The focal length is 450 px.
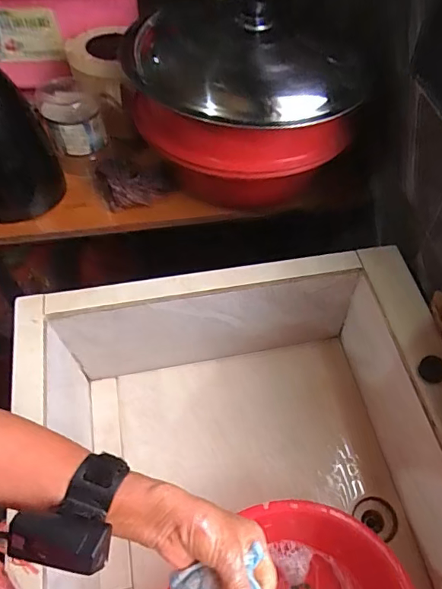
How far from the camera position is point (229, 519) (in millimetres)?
354

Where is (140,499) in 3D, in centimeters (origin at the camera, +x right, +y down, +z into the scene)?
(-6.3, 17.2, 36.0)

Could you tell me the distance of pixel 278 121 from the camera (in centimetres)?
59.3

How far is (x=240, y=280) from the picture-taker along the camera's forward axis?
65.3 cm

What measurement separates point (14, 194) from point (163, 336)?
305 mm

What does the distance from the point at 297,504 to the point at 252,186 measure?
1.603 ft

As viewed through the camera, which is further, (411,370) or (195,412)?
(195,412)

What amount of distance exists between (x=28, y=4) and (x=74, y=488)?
0.743 m

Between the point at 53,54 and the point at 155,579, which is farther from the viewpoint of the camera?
the point at 53,54

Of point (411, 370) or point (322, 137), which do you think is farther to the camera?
point (322, 137)

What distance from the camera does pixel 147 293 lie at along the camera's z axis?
2.091 feet

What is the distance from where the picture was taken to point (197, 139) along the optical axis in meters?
0.677

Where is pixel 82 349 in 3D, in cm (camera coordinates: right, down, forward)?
(-19.8, 9.2, 70.3)

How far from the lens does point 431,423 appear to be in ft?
1.692

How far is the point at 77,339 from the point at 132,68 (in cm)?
36.7

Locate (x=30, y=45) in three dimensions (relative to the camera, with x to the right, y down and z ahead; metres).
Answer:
(-0.298, -0.397, 0.859)

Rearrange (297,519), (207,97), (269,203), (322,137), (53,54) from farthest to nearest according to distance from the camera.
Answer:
(53,54), (269,203), (322,137), (207,97), (297,519)

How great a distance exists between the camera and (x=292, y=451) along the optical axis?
682 mm

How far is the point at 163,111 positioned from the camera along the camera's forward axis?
67.6 centimetres

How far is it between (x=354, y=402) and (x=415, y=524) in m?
0.232

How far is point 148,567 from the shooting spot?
1.924 ft

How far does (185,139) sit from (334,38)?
26.9cm

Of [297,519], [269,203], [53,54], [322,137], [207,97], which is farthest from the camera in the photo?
[53,54]
